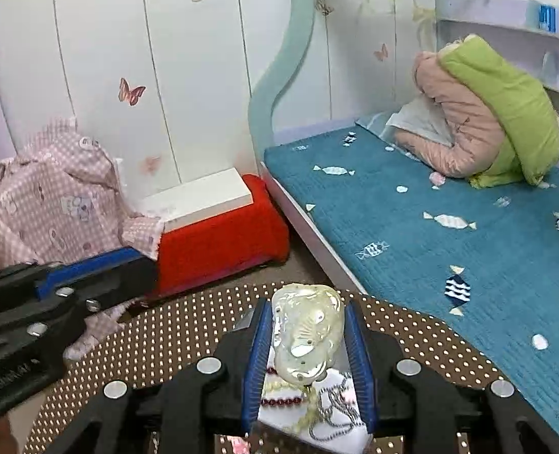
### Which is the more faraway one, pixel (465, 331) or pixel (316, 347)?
pixel (465, 331)

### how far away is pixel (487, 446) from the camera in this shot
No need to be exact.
2 inches

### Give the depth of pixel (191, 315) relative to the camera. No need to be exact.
15 inches

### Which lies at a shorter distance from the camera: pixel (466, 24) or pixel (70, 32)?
pixel (70, 32)

